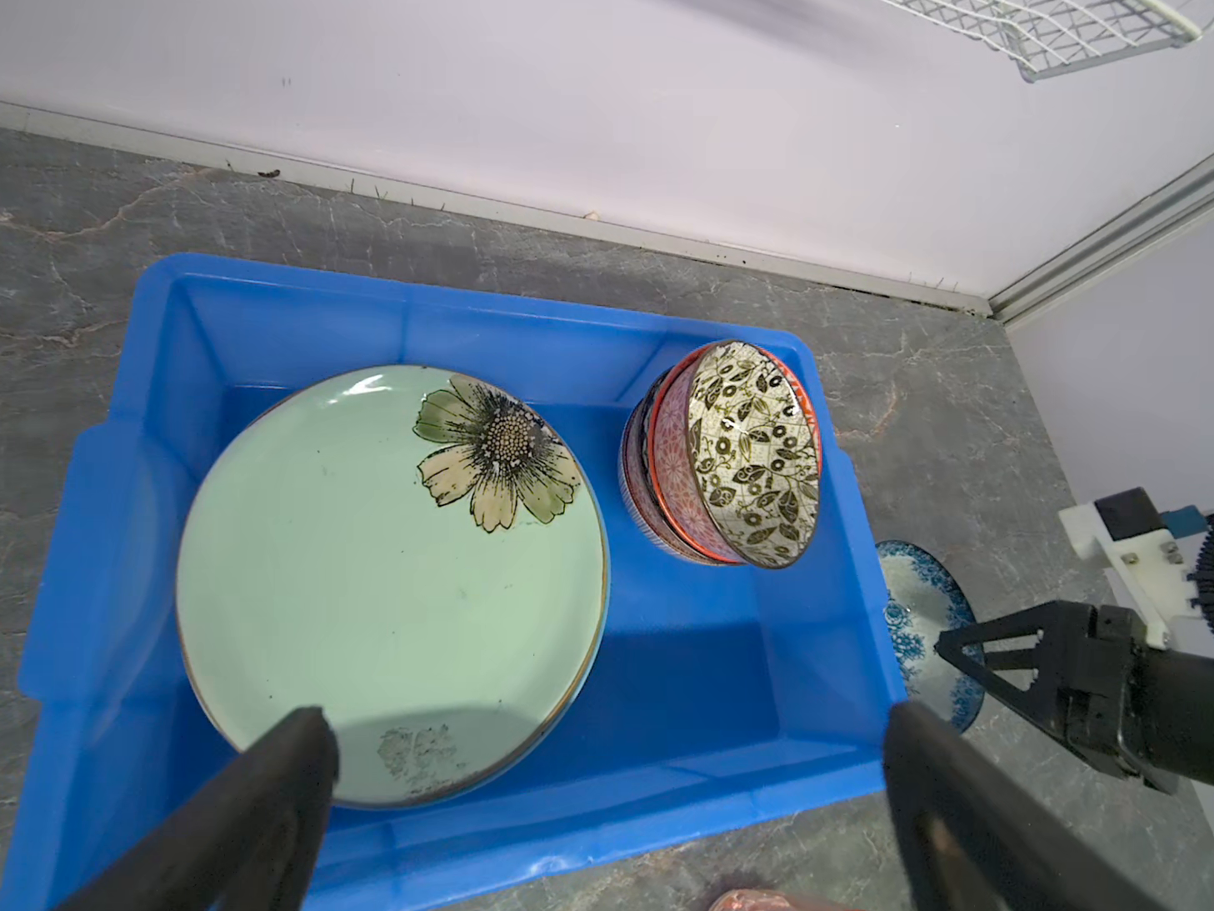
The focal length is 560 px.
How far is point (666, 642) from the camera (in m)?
0.360
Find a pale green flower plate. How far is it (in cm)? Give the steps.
Pixel: (395, 563)
Endpoints: (205, 479), (580, 684)
Apparent size = √((580 − 205)² + (684 − 479)²) = 427 px
True size ≈ 20.0 cm
Distance from the camera = focal length × true size ÷ apparent size = 560 × 20.0 ÷ 427 = 26.2 cm
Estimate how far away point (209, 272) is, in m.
0.249
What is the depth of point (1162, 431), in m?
0.552
